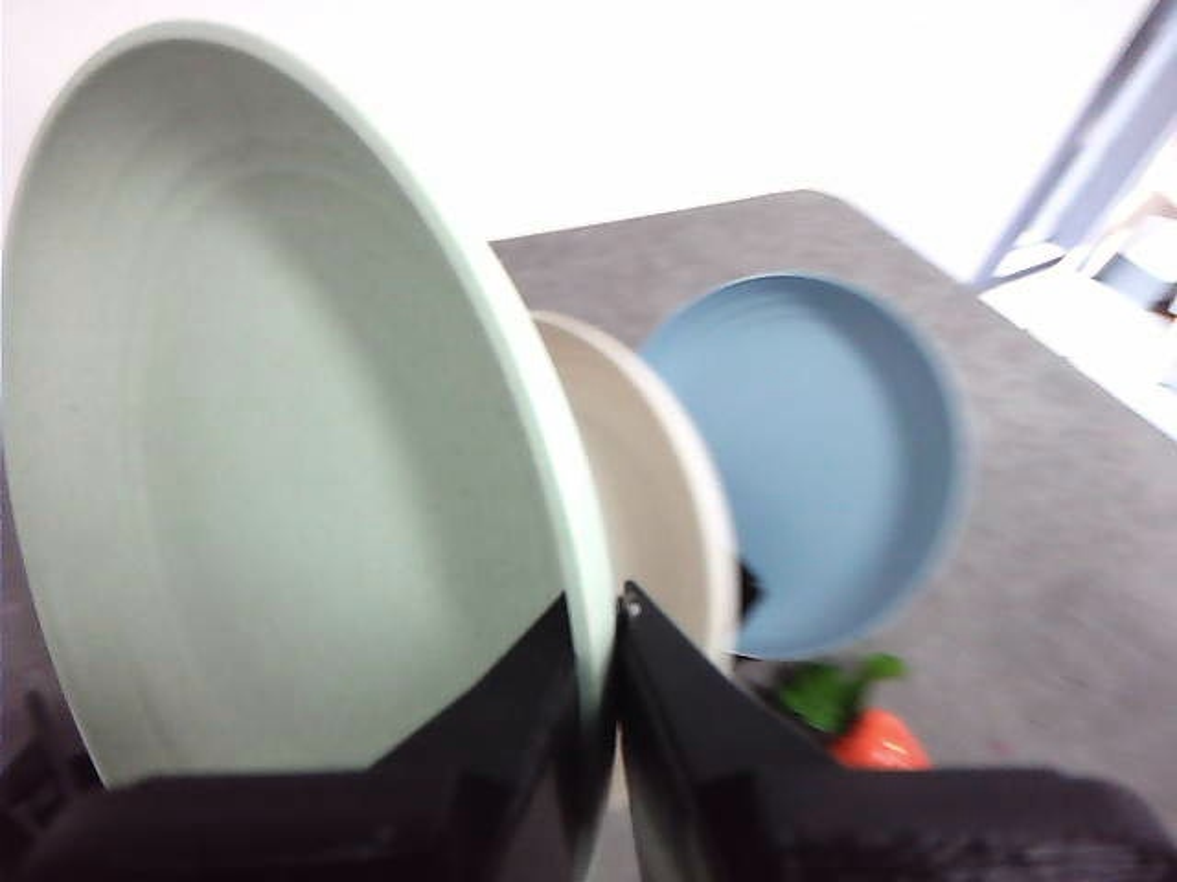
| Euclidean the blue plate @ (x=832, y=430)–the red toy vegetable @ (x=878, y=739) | 16 centimetres |
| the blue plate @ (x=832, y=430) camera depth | 44 centimetres |
